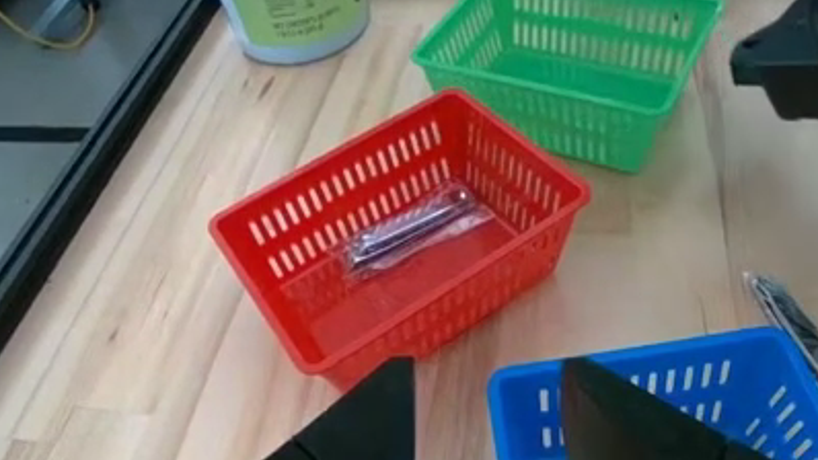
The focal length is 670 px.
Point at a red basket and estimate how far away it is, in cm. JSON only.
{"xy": [346, 321], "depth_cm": 34.2}
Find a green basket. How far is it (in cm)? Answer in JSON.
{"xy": [564, 46], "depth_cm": 44.5}
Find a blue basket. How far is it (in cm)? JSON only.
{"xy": [734, 376], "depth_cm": 25.6}
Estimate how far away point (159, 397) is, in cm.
33.2
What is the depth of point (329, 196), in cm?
35.2
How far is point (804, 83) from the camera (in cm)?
26.4
